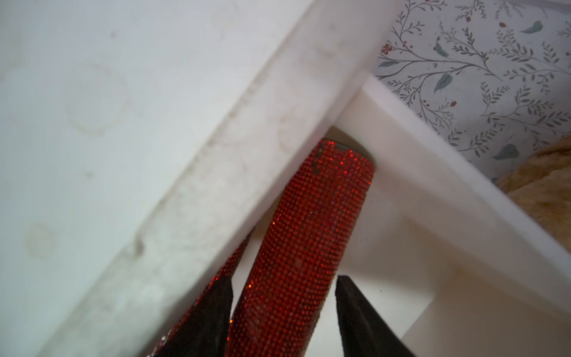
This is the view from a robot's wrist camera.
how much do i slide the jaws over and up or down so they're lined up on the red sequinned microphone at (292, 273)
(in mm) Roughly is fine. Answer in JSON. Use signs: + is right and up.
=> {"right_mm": 3, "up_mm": 20}
